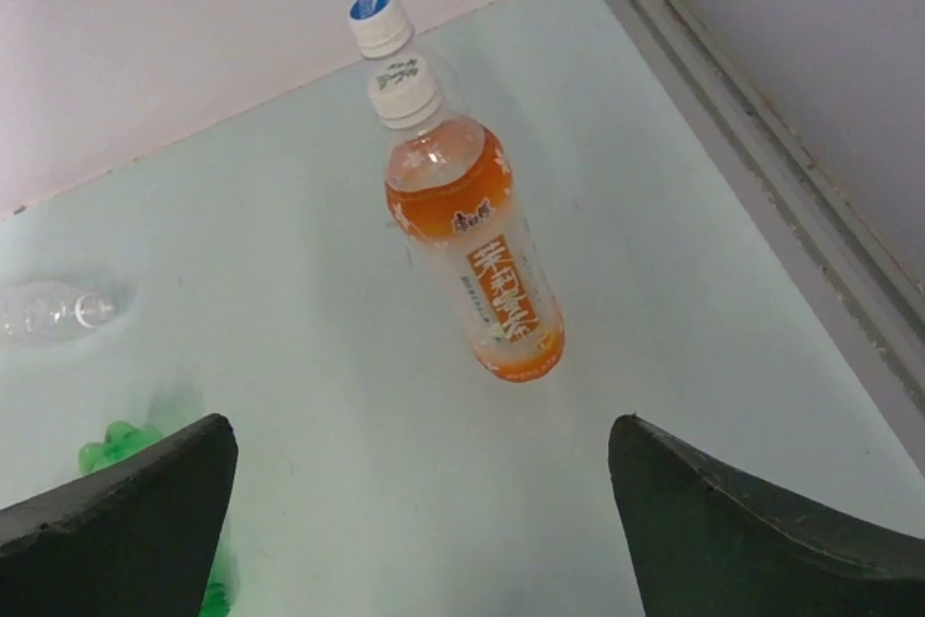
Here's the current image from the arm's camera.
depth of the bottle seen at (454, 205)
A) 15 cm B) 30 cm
B
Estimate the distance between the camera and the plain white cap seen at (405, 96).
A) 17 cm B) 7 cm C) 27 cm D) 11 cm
C
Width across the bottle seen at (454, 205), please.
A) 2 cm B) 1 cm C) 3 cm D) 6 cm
D
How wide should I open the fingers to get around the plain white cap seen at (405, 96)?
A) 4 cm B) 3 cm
B
